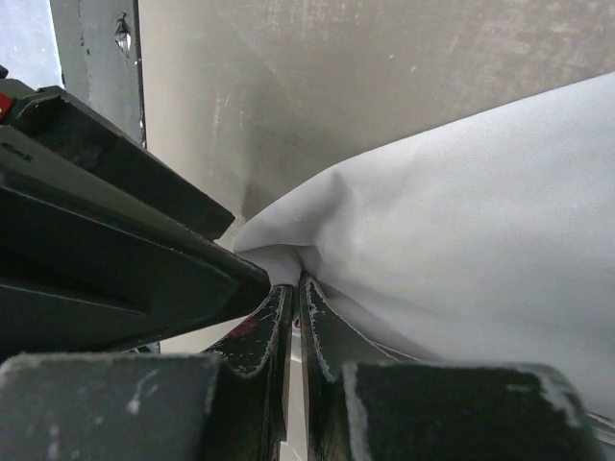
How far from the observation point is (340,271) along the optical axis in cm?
13.4

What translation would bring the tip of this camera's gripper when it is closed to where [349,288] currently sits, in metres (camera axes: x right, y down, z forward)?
(0.019, -0.001, -0.016)

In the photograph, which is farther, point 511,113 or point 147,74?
point 147,74

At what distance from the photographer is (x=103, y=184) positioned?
8.6 cm

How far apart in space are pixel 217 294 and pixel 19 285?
0.150 feet

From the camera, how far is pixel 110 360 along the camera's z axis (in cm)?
3.4

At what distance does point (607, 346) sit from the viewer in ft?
0.272

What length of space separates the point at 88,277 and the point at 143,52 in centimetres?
15.6

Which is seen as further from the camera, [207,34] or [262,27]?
[207,34]

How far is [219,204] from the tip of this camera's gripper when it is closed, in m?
0.052

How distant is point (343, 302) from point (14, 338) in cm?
9.6

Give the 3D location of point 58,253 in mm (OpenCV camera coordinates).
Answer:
(-55, 4, 82)

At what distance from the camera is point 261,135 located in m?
0.150

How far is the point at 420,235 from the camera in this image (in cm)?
10.9

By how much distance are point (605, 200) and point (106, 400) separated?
9.3cm

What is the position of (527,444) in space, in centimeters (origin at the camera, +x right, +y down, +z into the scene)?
(1.7, 1.7, 3.0)

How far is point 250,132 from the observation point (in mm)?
154

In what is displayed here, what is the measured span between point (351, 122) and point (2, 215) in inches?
3.62

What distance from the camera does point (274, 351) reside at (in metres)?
0.080

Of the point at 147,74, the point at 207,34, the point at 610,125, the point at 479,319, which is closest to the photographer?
the point at 610,125

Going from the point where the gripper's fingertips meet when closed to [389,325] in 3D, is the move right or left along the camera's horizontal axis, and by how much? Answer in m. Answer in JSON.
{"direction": "right", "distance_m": 0.031}

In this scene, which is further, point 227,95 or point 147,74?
point 147,74

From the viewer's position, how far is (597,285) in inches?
3.18

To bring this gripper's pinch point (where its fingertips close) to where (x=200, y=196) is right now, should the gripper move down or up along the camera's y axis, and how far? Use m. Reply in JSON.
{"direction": "up", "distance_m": 0.036}

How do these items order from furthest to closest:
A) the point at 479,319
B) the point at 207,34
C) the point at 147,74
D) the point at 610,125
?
the point at 147,74 > the point at 207,34 > the point at 479,319 > the point at 610,125

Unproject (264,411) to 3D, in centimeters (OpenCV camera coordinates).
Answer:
(-0.6, 2.4, 5.0)

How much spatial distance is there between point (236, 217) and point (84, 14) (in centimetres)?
16.9
